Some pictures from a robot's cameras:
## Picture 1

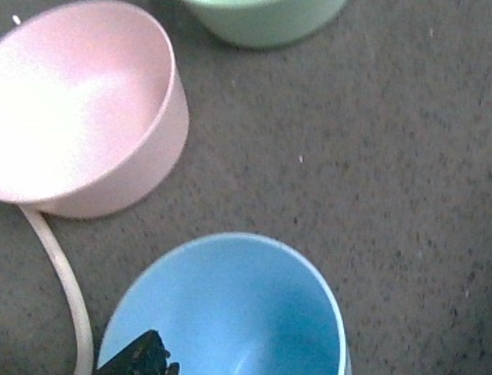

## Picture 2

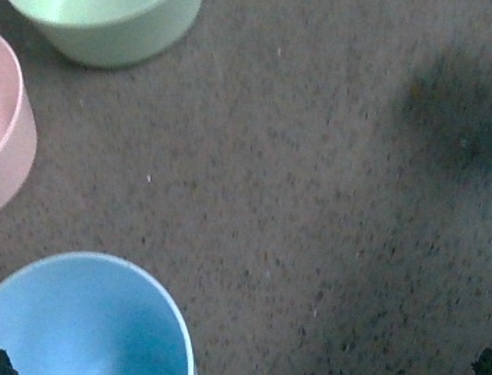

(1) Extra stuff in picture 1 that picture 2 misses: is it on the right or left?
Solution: left
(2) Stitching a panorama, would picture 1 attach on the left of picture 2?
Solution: yes
